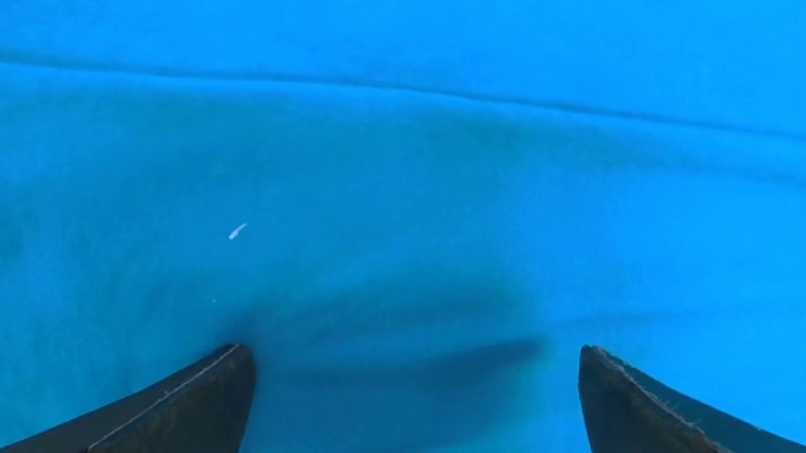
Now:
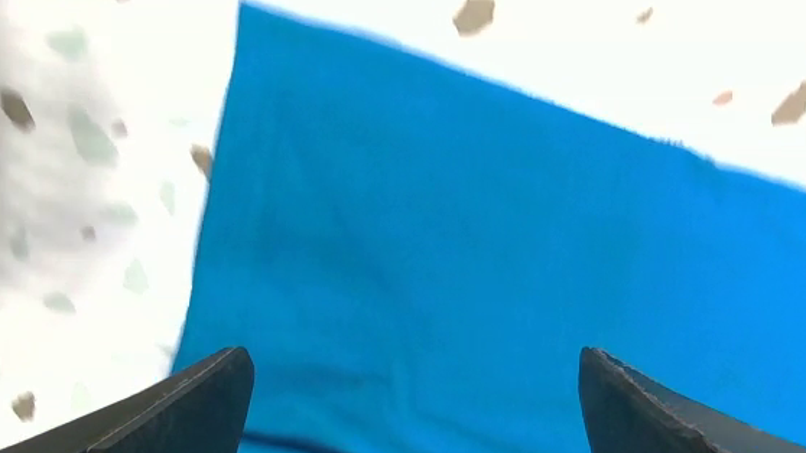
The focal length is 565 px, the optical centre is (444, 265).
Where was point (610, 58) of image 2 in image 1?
out of view
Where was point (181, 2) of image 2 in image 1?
out of view
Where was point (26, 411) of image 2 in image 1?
out of view
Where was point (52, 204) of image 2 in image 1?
out of view
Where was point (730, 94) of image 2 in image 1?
out of view
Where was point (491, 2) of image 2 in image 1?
out of view
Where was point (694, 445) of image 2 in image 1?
on the gripper
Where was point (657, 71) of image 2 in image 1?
out of view
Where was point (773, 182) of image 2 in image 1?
out of view
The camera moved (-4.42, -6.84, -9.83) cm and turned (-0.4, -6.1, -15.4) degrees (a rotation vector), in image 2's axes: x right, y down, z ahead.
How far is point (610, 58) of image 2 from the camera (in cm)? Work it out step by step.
In image 1: out of view, so can't triangulate
Depth by eye: about 22.1 cm
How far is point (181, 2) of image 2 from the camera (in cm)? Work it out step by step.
In image 1: out of view, so can't triangulate
Depth by eye: about 19.7 cm
